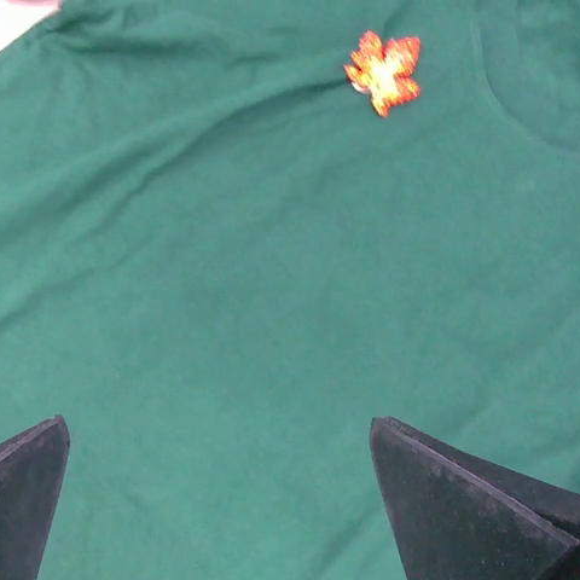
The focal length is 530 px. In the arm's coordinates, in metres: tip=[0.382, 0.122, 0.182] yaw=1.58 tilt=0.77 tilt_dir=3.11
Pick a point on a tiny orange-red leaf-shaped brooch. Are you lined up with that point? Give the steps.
Tiny orange-red leaf-shaped brooch: at (378, 71)
Going straight down, the gripper lands at: (207, 367)
Offset right in the picture ≈ 0.105 m
Offset up in the picture ≈ 0.180 m
Picture right, in the arm's axes = (cos(yaw), sin(yaw)) = (cos(1.58), sin(1.58)) = (-0.009, 1.000)
Picture up, in the arm's axes = (-sin(yaw), cos(yaw)) = (-1.000, -0.009)
Move = offset right * picture right + offset up * picture up = 0.105 * (-0.009, 1.000) + 0.180 * (-1.000, -0.009) = (-0.181, 0.103) m
Target = tip + move = (0.382, 0.122) + (-0.181, 0.103) = (0.201, 0.225) m
Distance to move = sqrt((-0.181)^2 + 0.103^2) = 0.208 m
Lined up (within 0.02 m)? 0.208 >= 0.02, so no
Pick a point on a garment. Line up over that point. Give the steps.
Garment: at (208, 262)
Going straight down, the gripper lands at: (207, 367)
Offset right in the picture ≈ 0.001 m
Offset up in the picture ≈ 0.062 m
Picture right, in the arm's axes = (cos(yaw), sin(yaw)) = (cos(1.58), sin(1.58)) = (-0.009, 1.000)
Picture up, in the arm's axes = (-sin(yaw), cos(yaw)) = (-1.000, -0.009)
Move = offset right * picture right + offset up * picture up = 0.001 * (-0.009, 1.000) + 0.062 * (-1.000, -0.009) = (-0.062, 0.000) m
Target = tip + move = (0.382, 0.122) + (-0.062, 0.000) = (0.320, 0.122) m
Distance to move = sqrt((-0.062)^2 + 0.000^2) = 0.062 m
Lined up before the move (within 0.02 m)? 0.062 >= 0.02, so no
